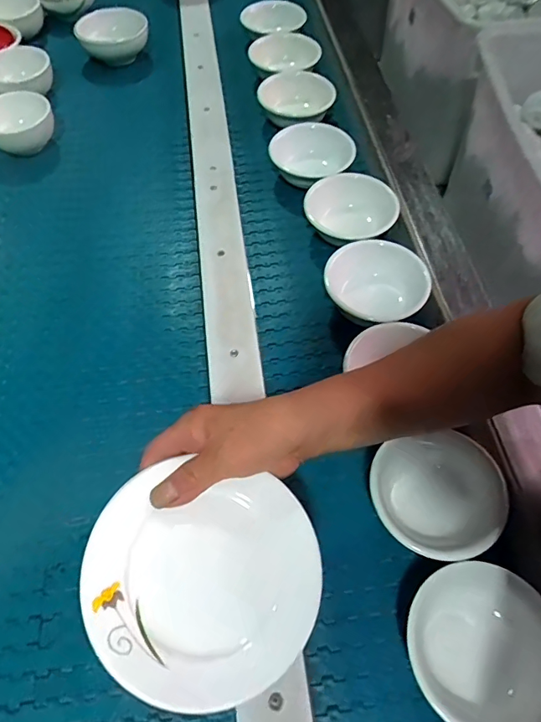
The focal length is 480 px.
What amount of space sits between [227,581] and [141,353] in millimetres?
290

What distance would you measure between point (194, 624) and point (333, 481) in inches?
7.86

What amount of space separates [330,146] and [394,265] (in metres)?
0.221

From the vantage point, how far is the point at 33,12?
0.845m

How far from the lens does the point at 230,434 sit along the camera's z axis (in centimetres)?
32.1

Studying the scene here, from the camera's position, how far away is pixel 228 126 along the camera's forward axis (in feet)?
2.415

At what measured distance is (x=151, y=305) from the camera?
0.568 meters

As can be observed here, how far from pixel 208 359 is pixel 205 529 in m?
0.229

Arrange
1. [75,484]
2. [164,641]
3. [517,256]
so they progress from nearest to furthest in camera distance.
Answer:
[164,641]
[75,484]
[517,256]

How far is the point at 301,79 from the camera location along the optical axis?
2.436 feet

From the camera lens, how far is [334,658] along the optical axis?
15.11 inches

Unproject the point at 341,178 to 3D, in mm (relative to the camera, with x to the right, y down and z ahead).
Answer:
(86, -222, 589)

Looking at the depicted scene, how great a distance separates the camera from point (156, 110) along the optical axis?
2.474ft

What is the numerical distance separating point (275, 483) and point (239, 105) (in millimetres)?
630

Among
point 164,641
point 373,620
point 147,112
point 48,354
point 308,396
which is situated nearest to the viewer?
point 164,641

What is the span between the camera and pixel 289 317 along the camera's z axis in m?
0.553

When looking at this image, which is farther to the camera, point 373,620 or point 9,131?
point 9,131

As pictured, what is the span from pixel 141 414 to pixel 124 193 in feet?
1.115

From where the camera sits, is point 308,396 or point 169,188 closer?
point 308,396

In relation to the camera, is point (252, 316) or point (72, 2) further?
point (72, 2)

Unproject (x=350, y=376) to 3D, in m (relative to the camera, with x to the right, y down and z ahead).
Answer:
(0.059, 0.011, 0.355)

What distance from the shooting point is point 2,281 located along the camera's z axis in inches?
22.83

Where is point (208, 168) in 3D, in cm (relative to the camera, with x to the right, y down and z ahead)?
(-8.7, -27.0, 67.9)
